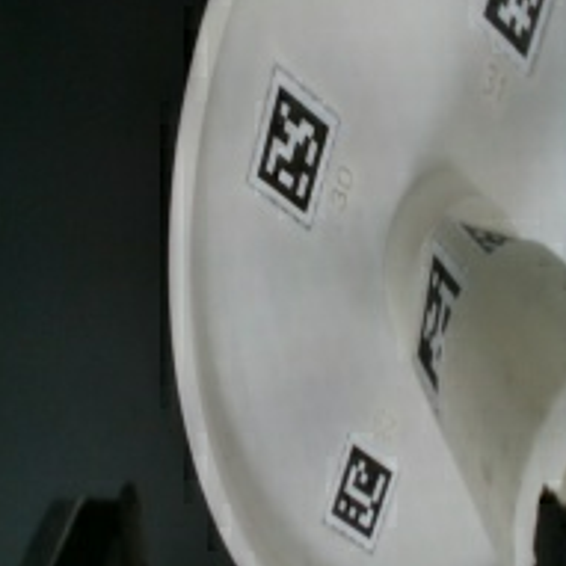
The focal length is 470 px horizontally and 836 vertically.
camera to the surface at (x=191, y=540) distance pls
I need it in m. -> 0.200
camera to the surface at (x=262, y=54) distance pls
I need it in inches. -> 6.4
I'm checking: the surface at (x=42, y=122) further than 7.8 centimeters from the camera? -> yes
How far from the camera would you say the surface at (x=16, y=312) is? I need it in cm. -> 17.5
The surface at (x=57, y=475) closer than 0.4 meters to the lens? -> yes
